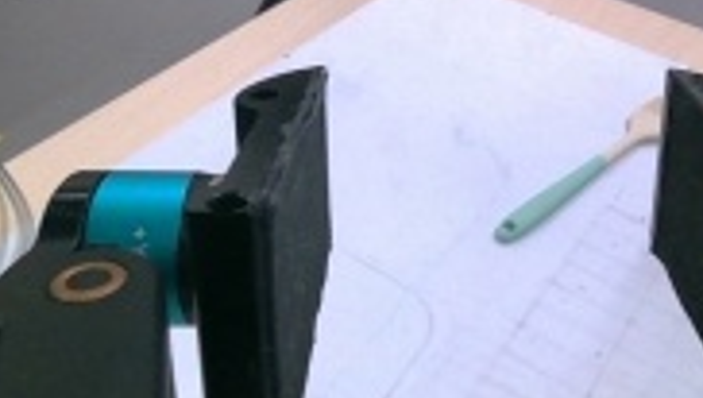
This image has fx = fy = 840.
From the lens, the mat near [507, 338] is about 45 cm away.
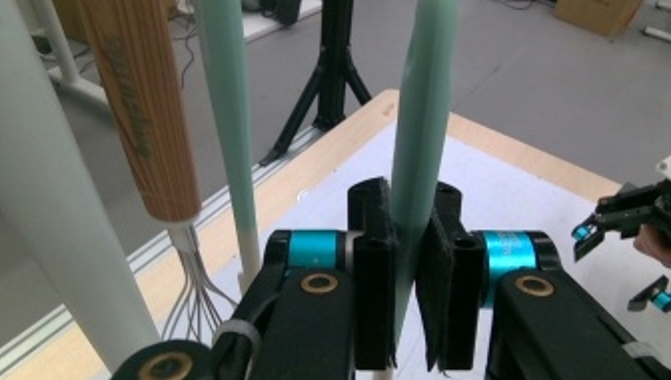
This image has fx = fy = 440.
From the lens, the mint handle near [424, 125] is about 8 cm away.
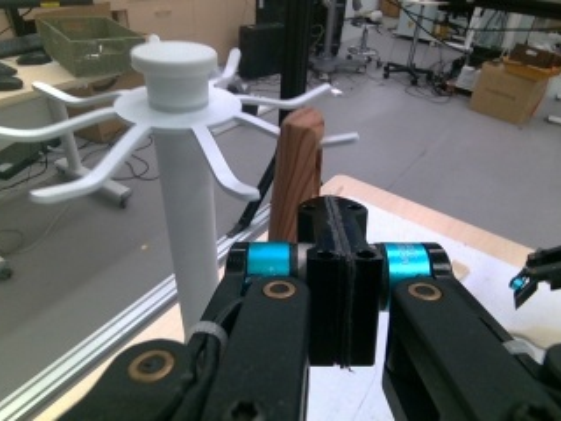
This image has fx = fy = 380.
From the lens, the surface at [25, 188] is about 186 cm away.
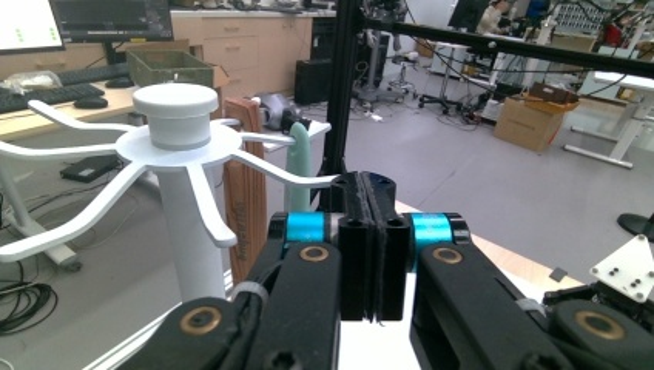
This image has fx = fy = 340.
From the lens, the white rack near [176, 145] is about 11 cm away.
